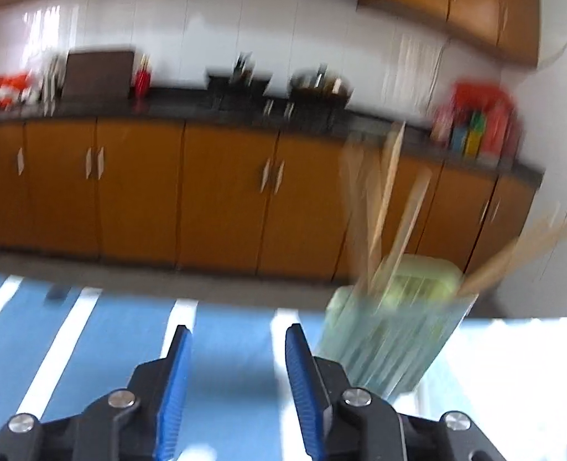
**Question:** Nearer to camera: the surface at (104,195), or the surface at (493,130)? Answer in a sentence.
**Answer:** Between the surface at (104,195) and the surface at (493,130), the one that comes first in depth is the surface at (104,195).

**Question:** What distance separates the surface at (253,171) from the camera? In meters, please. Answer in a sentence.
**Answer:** In this image, the depth of the surface at (253,171) is roughly 1.37 m.

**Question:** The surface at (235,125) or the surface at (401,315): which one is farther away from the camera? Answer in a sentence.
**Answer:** Comparing how far the surface at (235,125) and the surface at (401,315) are from the camera, the farther is the surface at (235,125).

